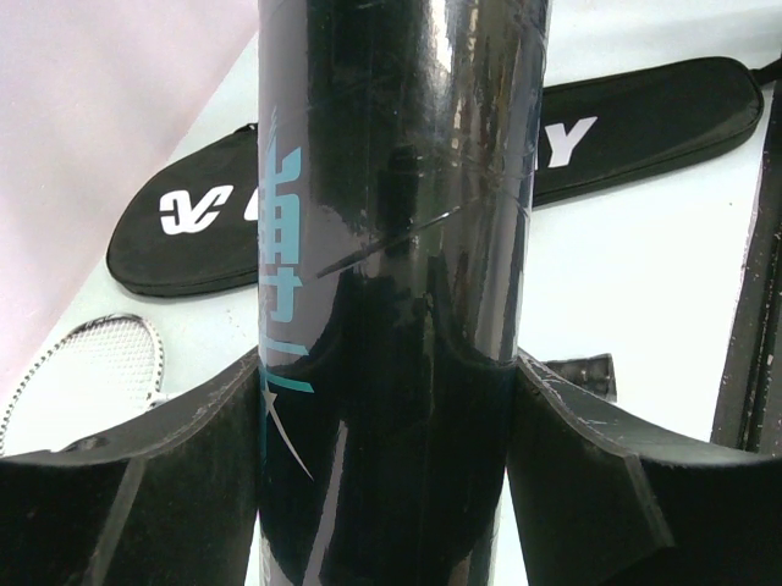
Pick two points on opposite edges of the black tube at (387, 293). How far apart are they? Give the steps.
Real size ≈ 6.0 cm
Endpoints: (260, 293), (519, 293)
Size in the image = 519 − 260 = 259 px
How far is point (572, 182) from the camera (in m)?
0.399
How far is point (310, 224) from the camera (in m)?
0.098
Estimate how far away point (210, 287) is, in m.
0.508
